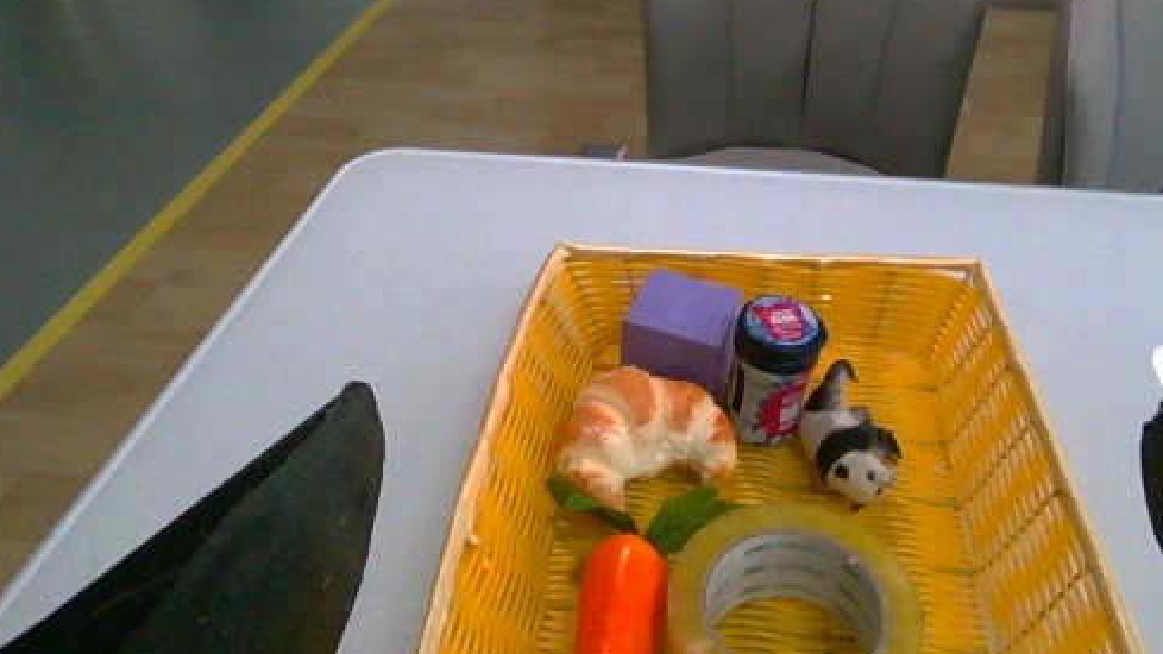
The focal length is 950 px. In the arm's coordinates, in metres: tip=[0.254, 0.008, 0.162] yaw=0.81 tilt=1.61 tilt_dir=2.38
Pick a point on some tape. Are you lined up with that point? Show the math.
Tape: at (793, 643)
Going straight down, the gripper lands: below the picture
Gap right in the picture ~ 0.061 m
Gap up in the picture ~ 0.223 m
Picture right, in the arm's axes = (cos(yaw), sin(yaw)) = (cos(0.81), sin(0.81)) = (0.689, 0.724)
Picture up, in the arm's axes = (-sin(yaw), cos(yaw)) = (-0.724, 0.689)
Move = gap right * picture right + gap up * picture up = 0.061 * (0.689, 0.724) + 0.223 * (-0.724, 0.689) = (-0.119, 0.198) m
New position = tip + move = (0.254, 0.008) + (-0.119, 0.198) = (0.135, 0.206) m
Distance to move = sqrt((-0.119)**2 + 0.198**2) = 0.231 m
Lined up (within 0.02 m)? 0.231 >= 0.02, so no
